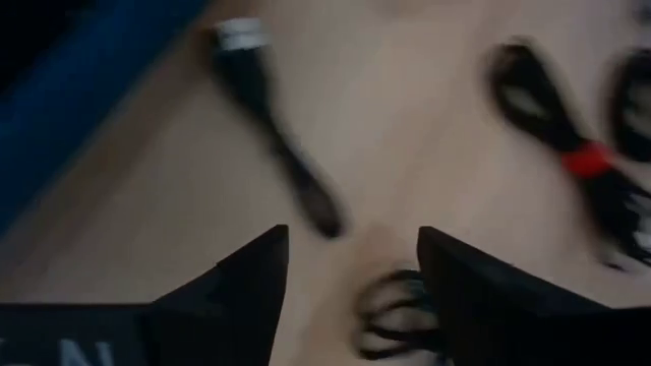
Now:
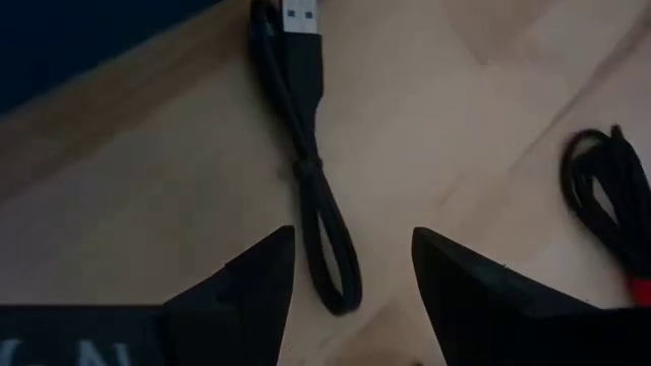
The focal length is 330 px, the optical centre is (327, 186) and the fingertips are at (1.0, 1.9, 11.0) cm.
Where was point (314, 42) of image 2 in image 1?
[248, 57]
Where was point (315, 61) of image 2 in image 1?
[257, 68]
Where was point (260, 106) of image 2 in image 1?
[234, 109]
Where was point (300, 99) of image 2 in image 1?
[257, 98]
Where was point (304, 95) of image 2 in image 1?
[258, 97]
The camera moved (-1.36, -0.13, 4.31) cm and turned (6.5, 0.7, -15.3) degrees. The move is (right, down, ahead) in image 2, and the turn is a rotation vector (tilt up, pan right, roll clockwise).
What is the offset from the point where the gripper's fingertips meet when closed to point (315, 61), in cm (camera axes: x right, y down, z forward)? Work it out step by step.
In image 1: (257, 68)
Lens distortion: small
Without the rotation = (257, 68) rotated by (-6.5, -0.7, 15.3) degrees = (283, 94)
Shift in y = 94 - 61 = 33 px
Pixels from centre = 94 - 186 = -92 px
Depth = (focal length * move down - pixels from centre * move ahead) / shift = (330 * (-0.13) - (-92) * 4.31) / 33 = (-42.9 - (-396.52)) / 33 = 353.62 / 33 = 10.7 cm
Right of the camera = (x - centre x) * depth / focal length = (315 - 327) * 10.7 / 330 = -0.4 cm
Down from the camera = (y - centre y) * depth / focal length = (61 - 186) * 10.7 / 330 = -4.1 cm
From the fingertips = (right, down, depth) - fingertips = (-0.4, -4.1, 10.7) - (1.0, 1.9, 11.0) = (-1.4, -6.0, -0.3) cm
Would closing now pinch that exact spot? no
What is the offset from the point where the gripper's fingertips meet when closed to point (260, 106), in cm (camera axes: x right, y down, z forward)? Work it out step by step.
In image 1: (234, 109)
Lens distortion: small
Without the rotation = (234, 109) rotated by (-6.5, -0.7, 15.3) degrees = (250, 125)
Shift in y = 125 - 106 = 19 px
Pixels from centre = 125 - 186 = -61 px
Depth = (focal length * move down - pixels from centre * move ahead) / shift = (330 * (-0.13) - (-61) * 4.31) / 19 = (-42.9 - (-262.91)) / 19 = 220.01 / 19 = 11.6 cm
Right of the camera = (x - centre x) * depth / focal length = (260 - 327) * 11.6 / 330 = -2.4 cm
Down from the camera = (y - centre y) * depth / focal length = (106 - 186) * 11.6 / 330 = -2.8 cm
From the fingertips = (right, down, depth) - fingertips = (-2.4, -2.8, 11.6) - (1.0, 1.9, 11.0) = (-3.4, -4.7, 0.6) cm
Would closing now pinch that exact spot? no
